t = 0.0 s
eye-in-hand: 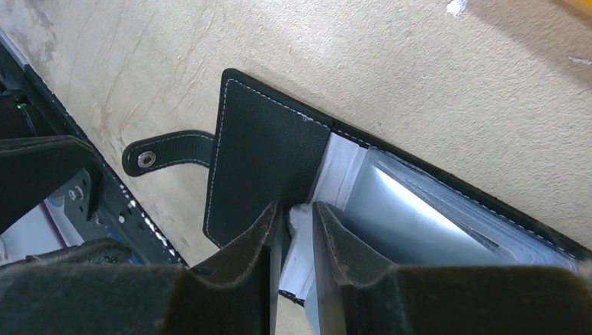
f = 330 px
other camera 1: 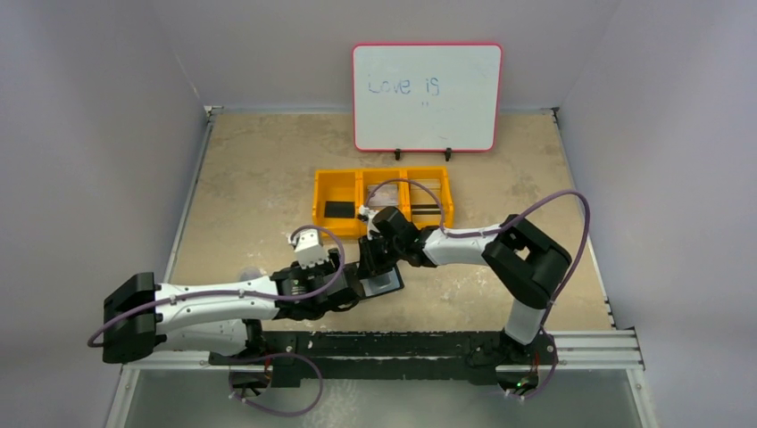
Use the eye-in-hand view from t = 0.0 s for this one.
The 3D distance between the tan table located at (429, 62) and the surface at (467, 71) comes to 0.012 meters.
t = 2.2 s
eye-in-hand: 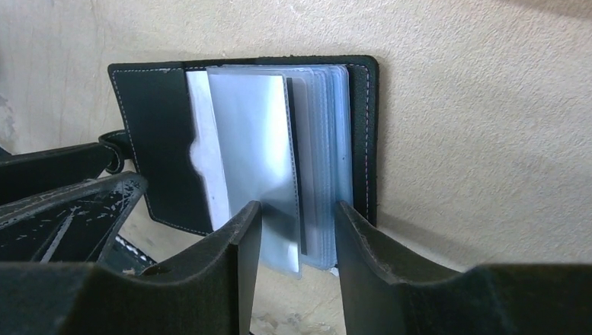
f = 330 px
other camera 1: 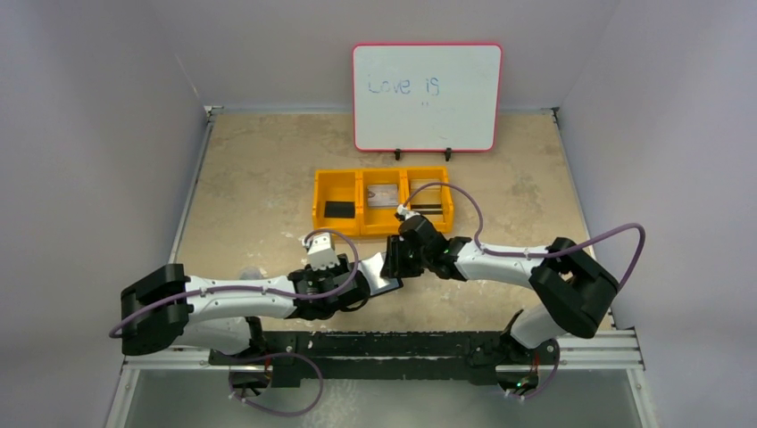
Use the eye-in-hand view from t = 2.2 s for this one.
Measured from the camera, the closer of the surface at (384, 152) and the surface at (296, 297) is the surface at (384, 152).
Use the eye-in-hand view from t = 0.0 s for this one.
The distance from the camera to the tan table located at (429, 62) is 0.107 meters.
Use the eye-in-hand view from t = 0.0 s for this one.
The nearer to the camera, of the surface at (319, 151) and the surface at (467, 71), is the surface at (467, 71).
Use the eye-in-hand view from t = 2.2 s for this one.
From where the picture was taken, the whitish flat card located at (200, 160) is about 0.185 meters away.
